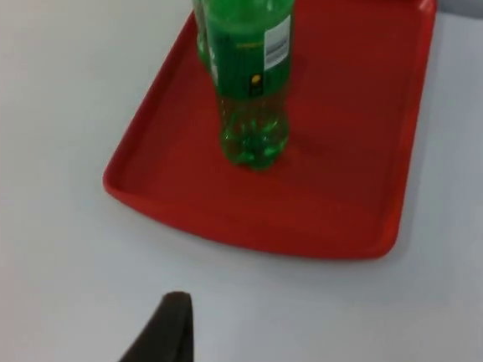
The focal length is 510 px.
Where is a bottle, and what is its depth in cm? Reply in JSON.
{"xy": [247, 5], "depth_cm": 33.4}
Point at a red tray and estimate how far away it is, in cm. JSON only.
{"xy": [327, 201], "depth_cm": 43.5}
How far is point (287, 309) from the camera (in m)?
0.389
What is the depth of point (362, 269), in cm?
40.1
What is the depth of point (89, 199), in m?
0.467
